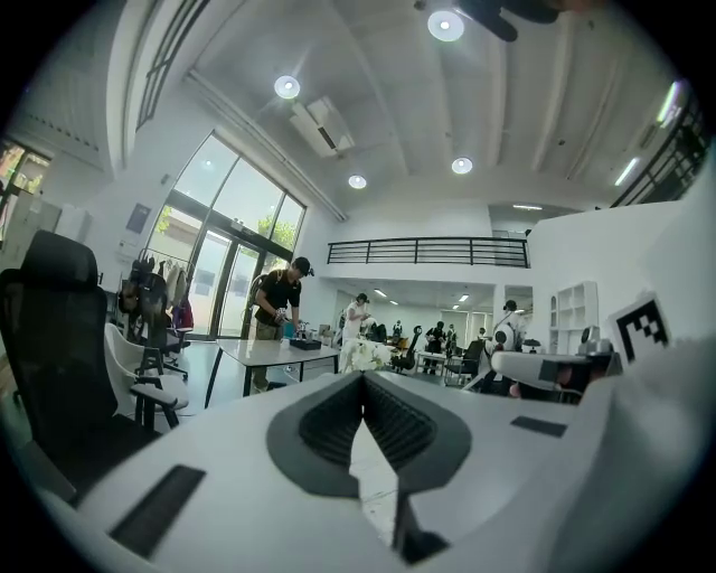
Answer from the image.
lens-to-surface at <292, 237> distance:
15.3 feet
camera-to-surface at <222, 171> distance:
8.6 feet
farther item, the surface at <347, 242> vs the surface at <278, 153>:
The surface at <347, 242>
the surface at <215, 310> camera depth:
9.5 feet
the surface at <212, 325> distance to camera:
9.2 feet
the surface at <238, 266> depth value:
10.9 feet
